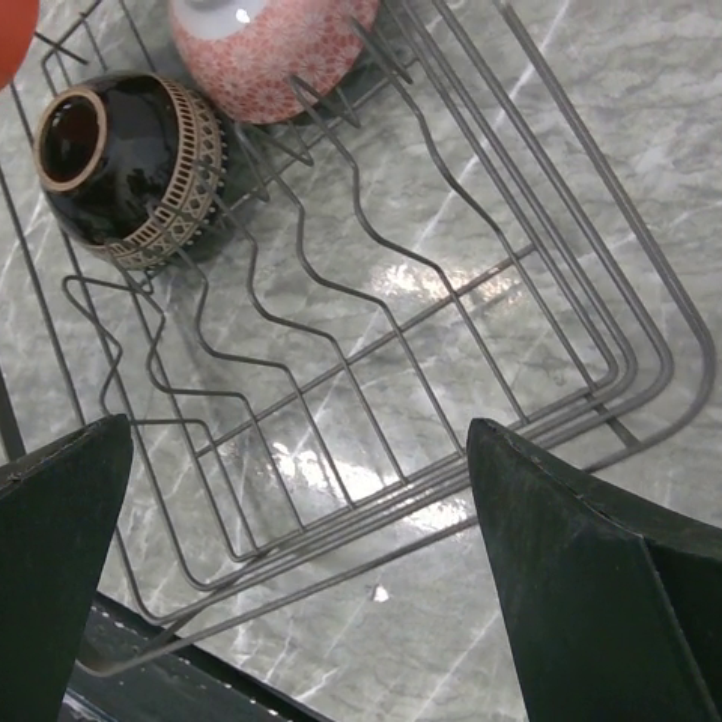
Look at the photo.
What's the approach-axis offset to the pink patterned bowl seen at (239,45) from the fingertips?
8.0 inches
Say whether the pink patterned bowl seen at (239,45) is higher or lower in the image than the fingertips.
higher
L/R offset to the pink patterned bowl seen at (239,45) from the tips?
left: 1.3 inches
